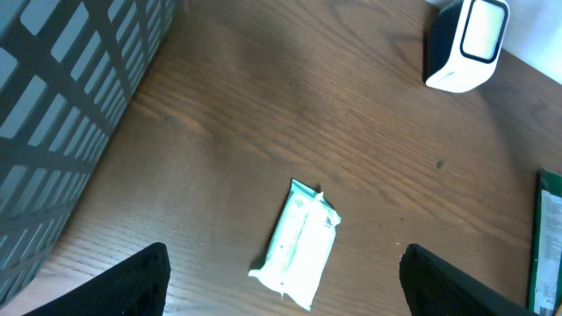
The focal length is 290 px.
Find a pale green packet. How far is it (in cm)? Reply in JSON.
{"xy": [290, 275], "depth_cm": 32.4}
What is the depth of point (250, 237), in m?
0.341
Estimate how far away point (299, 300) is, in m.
0.334
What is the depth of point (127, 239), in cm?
30.0
